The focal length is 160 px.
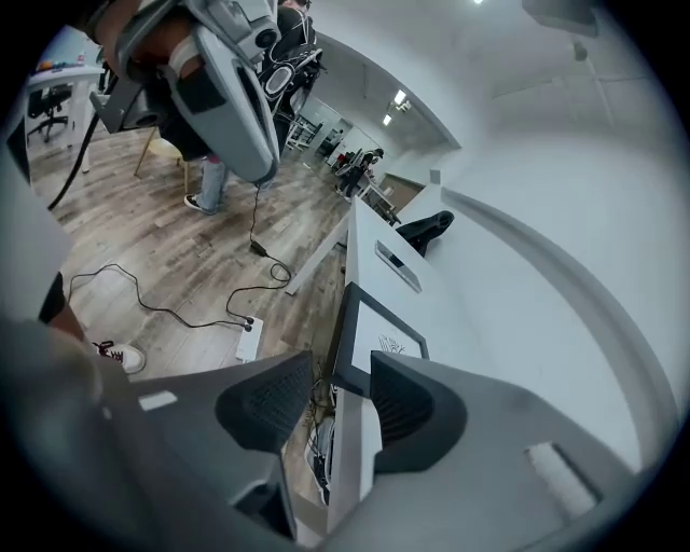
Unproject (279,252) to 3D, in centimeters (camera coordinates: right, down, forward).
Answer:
(-54.0, -18.1, 130.0)

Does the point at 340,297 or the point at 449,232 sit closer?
the point at 340,297

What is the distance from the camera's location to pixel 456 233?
156.8 centimetres

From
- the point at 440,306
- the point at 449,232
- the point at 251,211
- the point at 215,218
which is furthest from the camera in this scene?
the point at 449,232

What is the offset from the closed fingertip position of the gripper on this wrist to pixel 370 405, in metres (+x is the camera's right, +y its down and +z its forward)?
(0.030, 0.061, 0.011)

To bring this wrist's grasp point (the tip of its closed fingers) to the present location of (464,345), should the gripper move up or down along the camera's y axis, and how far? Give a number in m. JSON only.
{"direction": "down", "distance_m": 0.181}

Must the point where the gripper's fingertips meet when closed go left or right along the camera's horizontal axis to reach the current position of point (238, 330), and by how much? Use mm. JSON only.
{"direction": "left", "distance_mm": 551}

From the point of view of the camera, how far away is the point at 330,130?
439.3 cm

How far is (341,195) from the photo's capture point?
3965mm

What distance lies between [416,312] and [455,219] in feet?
6.45

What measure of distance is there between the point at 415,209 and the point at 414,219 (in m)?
0.23

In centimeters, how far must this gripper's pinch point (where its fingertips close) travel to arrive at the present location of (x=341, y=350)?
1.7

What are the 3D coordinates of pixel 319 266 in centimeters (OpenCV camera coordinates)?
(-23.6, -7.2, 153.9)

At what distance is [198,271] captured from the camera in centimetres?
75.6

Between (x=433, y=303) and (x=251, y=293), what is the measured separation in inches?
38.16

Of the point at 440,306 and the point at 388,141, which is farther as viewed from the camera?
the point at 388,141

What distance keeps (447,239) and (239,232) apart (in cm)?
205.3

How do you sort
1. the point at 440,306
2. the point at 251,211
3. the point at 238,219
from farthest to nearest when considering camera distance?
the point at 251,211 → the point at 238,219 → the point at 440,306

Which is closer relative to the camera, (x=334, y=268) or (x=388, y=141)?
(x=334, y=268)

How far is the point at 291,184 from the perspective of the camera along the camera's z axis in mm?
2368

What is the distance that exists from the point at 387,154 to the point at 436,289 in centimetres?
634.2

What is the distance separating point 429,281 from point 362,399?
59.8 cm

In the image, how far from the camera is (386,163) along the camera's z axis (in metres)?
5.21

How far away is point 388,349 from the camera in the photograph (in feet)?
0.54

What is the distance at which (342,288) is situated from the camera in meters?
1.56

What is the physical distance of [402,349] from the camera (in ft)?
0.59

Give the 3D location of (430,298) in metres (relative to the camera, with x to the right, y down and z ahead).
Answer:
(0.267, 0.073, 0.465)
